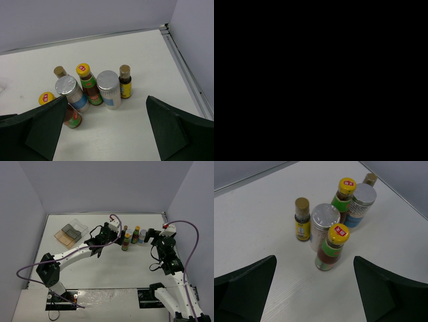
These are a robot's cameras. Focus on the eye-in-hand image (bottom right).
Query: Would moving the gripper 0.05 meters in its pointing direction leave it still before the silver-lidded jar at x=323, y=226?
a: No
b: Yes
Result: b
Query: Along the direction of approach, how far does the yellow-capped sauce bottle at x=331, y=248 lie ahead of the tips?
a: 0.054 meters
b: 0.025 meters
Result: a
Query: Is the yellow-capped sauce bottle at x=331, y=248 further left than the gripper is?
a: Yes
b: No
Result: b
